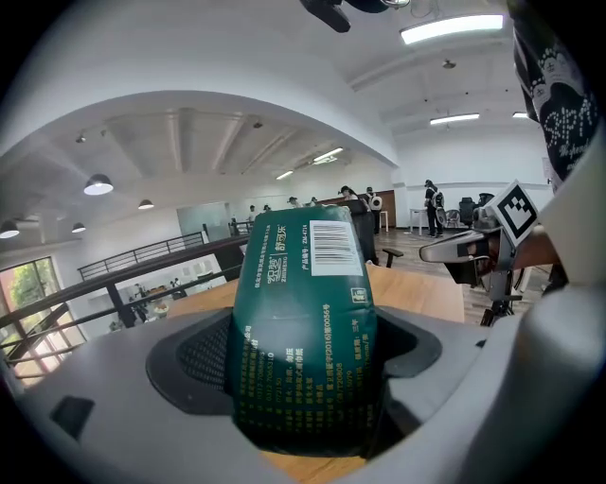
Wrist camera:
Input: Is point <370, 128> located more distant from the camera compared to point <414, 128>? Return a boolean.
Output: False
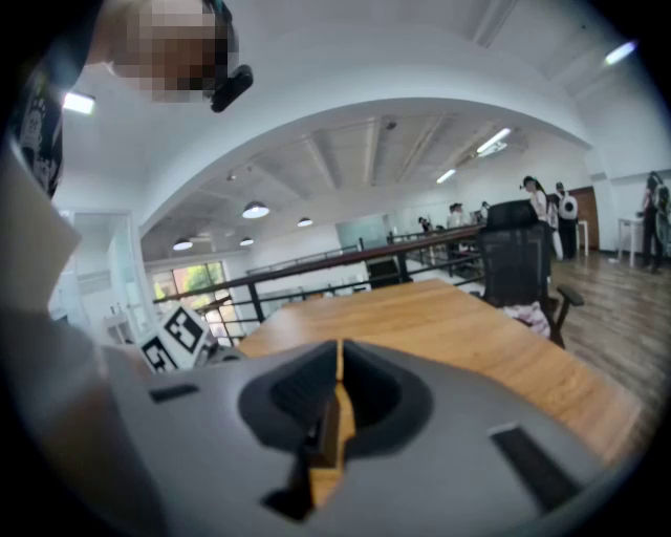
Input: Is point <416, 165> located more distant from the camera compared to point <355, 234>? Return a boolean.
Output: False
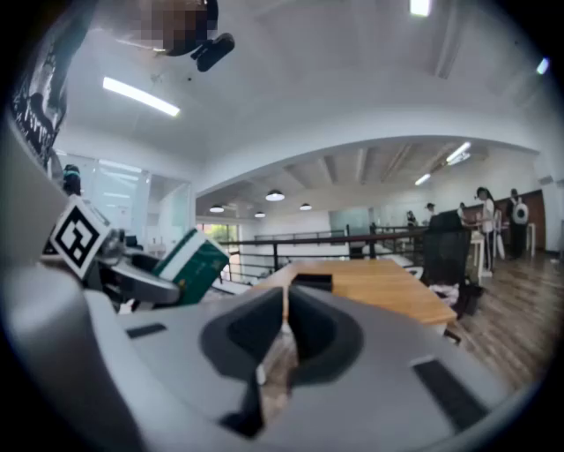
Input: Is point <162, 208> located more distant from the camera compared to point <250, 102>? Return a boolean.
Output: True
